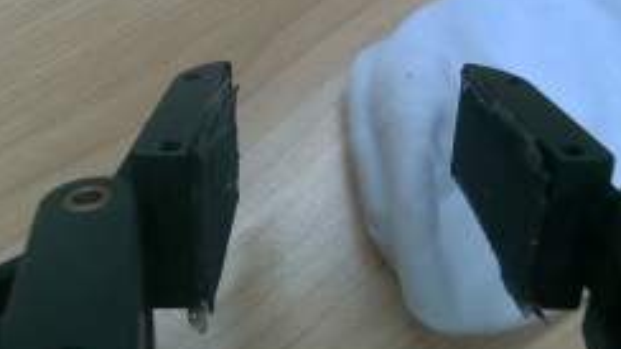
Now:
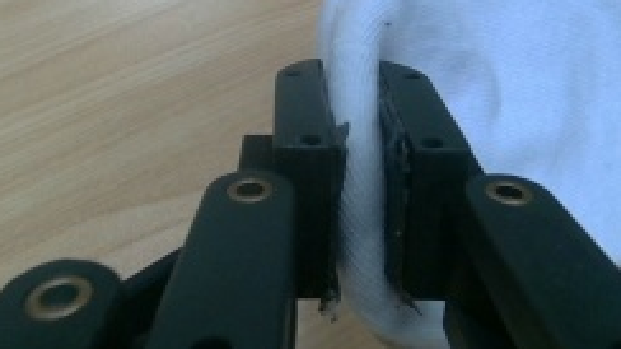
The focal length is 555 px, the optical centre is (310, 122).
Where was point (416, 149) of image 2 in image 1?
on the gripper
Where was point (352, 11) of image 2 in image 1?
moved
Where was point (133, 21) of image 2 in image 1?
out of view
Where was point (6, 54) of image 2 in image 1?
out of view
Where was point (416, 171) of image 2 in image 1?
on the gripper
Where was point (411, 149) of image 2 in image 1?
on the gripper
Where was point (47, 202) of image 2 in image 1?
out of view
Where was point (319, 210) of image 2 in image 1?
on the gripper
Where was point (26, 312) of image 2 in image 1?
on the gripper
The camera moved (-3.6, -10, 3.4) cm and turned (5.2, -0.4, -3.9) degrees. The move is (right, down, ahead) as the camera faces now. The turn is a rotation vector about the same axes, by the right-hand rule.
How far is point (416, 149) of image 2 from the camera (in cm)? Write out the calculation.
In image 1: it moves with the camera, so can't triangulate
Depth ≈ 8.0 cm
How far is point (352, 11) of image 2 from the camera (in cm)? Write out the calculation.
In image 1: it moved, so can't triangulate
Depth ≈ 10.6 cm
